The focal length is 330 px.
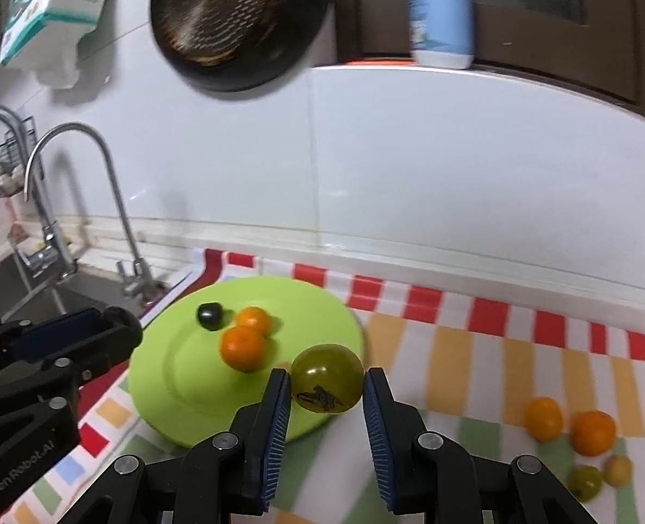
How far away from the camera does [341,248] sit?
38.3cm

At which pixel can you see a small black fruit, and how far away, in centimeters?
(209, 316), 32.0 centimeters

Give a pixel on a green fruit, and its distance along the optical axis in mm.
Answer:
[325,384], 115 mm

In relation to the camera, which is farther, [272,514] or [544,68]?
[544,68]

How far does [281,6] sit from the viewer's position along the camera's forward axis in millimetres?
232

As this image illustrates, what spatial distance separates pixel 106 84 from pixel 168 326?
15.13 inches

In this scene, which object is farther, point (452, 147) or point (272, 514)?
point (452, 147)

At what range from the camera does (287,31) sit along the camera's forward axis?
0.830ft

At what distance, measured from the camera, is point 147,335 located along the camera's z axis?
303 millimetres

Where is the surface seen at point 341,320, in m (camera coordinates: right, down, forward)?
(0.018, 0.056, 0.313)

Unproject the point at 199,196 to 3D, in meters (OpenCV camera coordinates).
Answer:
(-0.164, -0.090, 0.423)

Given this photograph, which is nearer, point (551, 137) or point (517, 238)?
point (551, 137)

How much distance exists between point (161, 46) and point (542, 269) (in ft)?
1.596

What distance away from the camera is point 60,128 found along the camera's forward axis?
0.795 feet

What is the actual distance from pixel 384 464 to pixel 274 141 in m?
0.337

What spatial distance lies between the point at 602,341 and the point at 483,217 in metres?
0.202

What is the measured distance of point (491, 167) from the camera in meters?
0.281

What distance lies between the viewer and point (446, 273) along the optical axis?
1.107 ft

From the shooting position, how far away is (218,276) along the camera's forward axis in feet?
1.406
